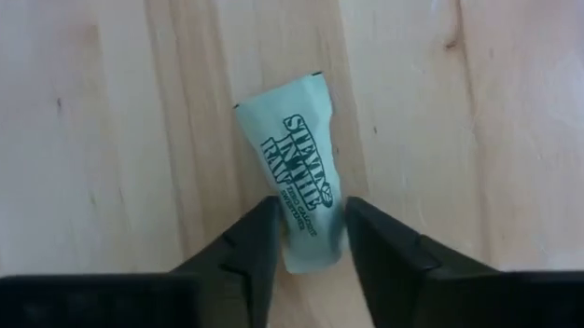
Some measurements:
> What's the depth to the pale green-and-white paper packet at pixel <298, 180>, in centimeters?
9.9 centimeters
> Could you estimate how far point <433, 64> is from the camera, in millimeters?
111 millimeters
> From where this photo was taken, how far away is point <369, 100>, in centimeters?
11.0 centimeters
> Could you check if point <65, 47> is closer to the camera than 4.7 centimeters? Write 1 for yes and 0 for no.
0
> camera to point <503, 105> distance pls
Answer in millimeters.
112 millimeters
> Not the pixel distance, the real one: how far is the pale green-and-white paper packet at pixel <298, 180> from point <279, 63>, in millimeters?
43 millimeters
